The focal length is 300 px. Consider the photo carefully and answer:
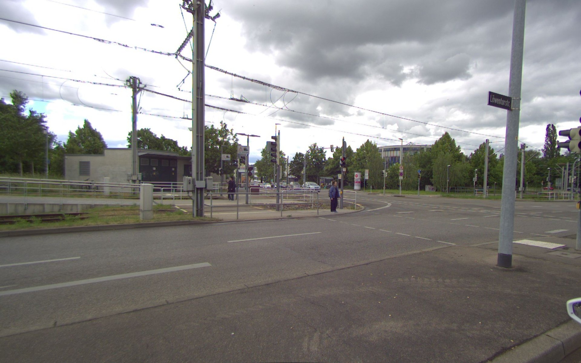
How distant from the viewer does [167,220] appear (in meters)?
9.68

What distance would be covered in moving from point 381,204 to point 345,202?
97.1 inches

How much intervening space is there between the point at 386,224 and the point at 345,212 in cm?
399

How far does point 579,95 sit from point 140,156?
28754mm

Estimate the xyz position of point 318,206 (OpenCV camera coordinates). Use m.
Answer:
(1.46, 1.25, 16.91)

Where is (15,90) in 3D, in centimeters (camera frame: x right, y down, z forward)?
(-2311, -747, 2487)

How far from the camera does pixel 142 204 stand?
33.1 ft

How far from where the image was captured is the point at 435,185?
184 feet

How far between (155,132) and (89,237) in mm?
48557

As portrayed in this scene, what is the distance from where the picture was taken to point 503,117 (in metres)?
5.01

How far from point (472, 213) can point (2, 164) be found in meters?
42.2

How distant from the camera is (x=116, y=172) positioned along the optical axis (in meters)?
27.2

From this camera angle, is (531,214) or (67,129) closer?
(531,214)

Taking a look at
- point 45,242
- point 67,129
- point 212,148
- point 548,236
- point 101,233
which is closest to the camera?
point 45,242

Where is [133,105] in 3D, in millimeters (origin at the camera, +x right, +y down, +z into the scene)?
(-11786, -5541, 22021)

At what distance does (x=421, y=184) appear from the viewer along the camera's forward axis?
66.0 meters

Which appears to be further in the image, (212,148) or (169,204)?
(212,148)

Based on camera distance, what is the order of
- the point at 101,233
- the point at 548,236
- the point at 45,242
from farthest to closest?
the point at 548,236 > the point at 101,233 > the point at 45,242

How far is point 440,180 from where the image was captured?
5517 centimetres

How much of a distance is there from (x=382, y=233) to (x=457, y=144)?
6686 centimetres

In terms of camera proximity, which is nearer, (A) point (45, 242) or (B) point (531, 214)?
(A) point (45, 242)

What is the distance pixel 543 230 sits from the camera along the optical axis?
964 cm

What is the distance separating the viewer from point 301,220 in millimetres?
10961
